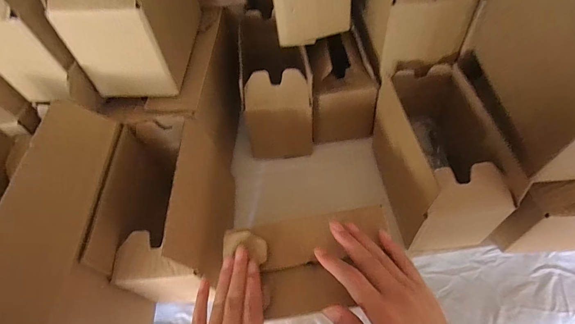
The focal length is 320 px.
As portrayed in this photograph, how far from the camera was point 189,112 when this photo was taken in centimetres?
38.8

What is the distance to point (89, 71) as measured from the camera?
0.369 metres

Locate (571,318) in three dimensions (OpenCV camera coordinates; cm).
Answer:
(33.3, 18.4, 37.6)

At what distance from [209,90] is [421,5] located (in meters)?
0.281

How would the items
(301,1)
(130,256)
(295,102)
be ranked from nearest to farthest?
(130,256) < (301,1) < (295,102)

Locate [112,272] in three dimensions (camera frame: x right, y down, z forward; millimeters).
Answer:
(-181, 114, 330)

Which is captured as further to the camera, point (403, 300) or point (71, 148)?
point (71, 148)

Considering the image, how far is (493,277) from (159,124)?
0.460 metres

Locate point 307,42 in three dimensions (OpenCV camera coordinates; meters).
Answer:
(0.027, -0.160, 0.432)

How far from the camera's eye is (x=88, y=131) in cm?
35.7

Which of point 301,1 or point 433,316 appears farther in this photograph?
point 301,1

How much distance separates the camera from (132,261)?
1.087 ft

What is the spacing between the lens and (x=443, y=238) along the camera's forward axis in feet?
1.310

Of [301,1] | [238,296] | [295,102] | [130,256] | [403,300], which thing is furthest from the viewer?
[295,102]

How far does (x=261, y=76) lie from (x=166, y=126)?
140 mm

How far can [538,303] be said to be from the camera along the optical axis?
38.7 centimetres

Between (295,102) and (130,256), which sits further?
(295,102)

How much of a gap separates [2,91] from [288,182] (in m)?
0.393

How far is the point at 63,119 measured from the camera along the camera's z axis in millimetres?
333

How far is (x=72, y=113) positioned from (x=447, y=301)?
48.9cm

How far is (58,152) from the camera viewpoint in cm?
32.2

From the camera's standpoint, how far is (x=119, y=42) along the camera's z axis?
1.113 ft

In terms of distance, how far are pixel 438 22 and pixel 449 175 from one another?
0.172m
